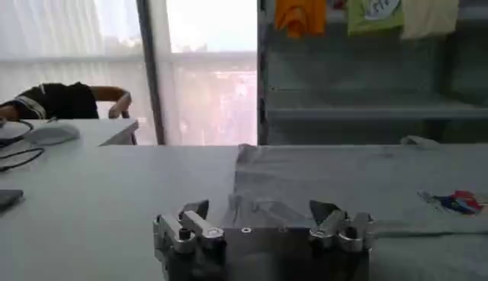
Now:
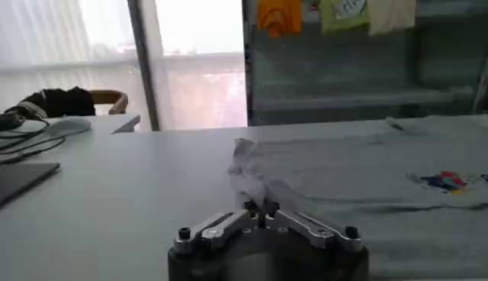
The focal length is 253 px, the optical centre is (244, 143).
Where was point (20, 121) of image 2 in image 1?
[0, 123]
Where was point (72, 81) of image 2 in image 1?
[75, 74]
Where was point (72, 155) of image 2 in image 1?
[47, 175]
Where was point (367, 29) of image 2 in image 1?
[399, 32]
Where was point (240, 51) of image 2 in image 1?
[253, 51]
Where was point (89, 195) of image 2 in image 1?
[49, 248]
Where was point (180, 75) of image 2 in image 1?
[187, 74]
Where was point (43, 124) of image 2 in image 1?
[26, 128]
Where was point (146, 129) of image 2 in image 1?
[150, 128]
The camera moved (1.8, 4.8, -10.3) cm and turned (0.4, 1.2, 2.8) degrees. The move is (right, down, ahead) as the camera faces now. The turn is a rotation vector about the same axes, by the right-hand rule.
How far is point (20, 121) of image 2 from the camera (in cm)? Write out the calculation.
In image 1: (0, 123)
Lens distortion: small
Without the rotation = (0, 123) rotated by (-0.4, -1.2, -2.8) degrees = (-11, 137)
Shift in x = -11 - 20 = -31 px
Pixels from centre = -11 - 244 = -255 px
Depth = (focal length * move right - pixels from centre * move ahead) / shift = (253 * 1.8 - (-255) * (-10.3)) / (-31) = (455.4 - 2626.5) / (-31) = -2171.1 / (-31) = 70.0 cm
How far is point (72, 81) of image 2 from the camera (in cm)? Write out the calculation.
In image 1: (75, 74)
Lens distortion: small
Without the rotation = (75, 74) rotated by (-0.4, -1.2, -2.8) degrees = (64, 83)
Shift in x = 64 - 72 = -8 px, too small to triangulate
Depth ≈ 178.9 cm
